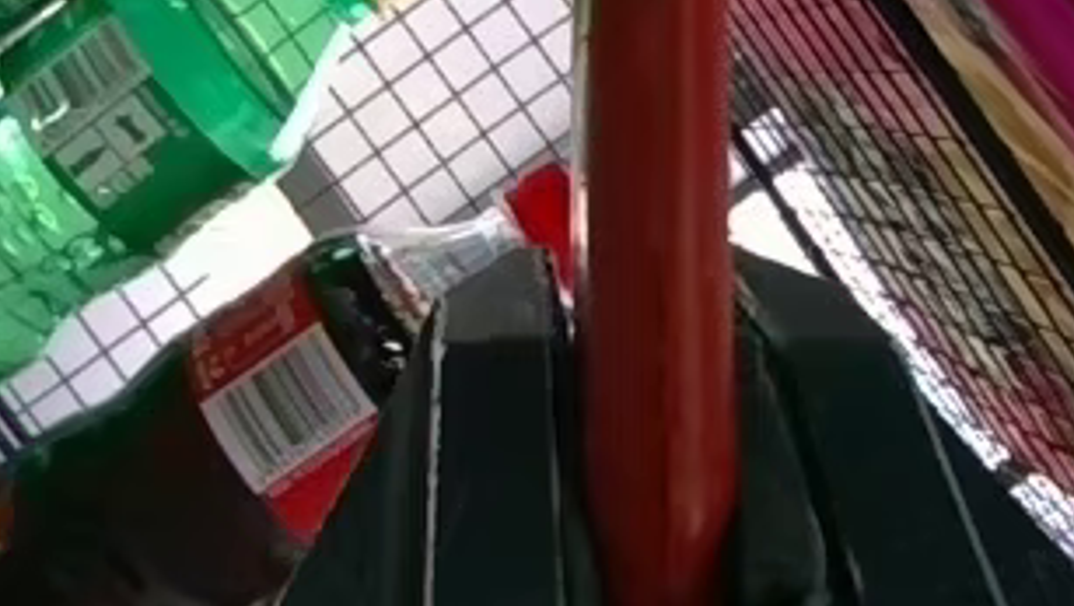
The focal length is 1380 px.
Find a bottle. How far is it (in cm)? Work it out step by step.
Location: (159, 96)
Opposite edges: (29, 33), (184, 236)
Size in pixels = √((184 - 29)² + (236 - 33)²) = 255 px
True size ≈ 5.6 cm
Distance = focal length · true size / size in pixels = 1380 · 5.6 / 255 = 30.3 cm
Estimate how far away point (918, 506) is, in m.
0.070
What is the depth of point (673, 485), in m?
0.066
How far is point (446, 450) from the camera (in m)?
0.074
